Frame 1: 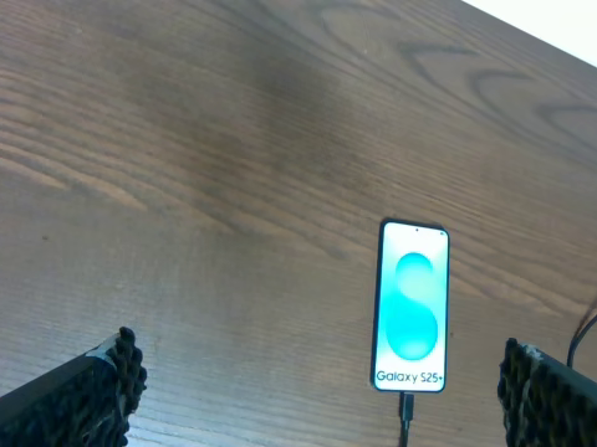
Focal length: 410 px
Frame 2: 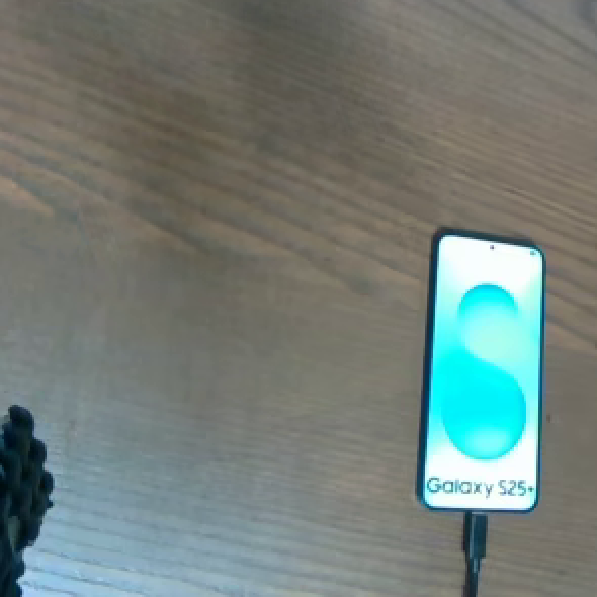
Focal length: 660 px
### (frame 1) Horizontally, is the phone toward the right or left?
Right

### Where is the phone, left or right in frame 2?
Right

